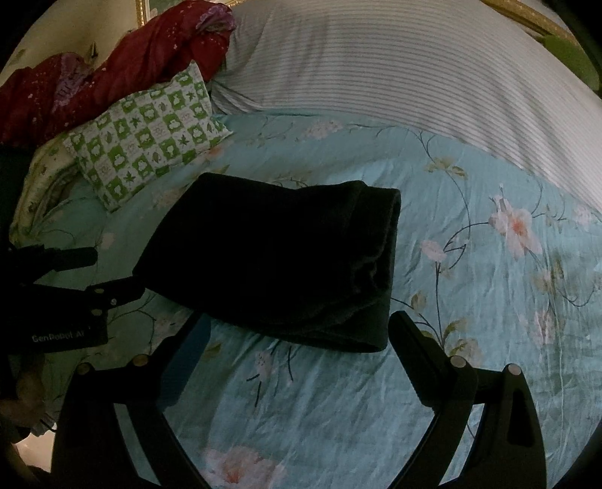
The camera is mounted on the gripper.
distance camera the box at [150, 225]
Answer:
Not in frame
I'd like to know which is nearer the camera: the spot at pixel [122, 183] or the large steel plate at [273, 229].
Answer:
No large steel plate in view
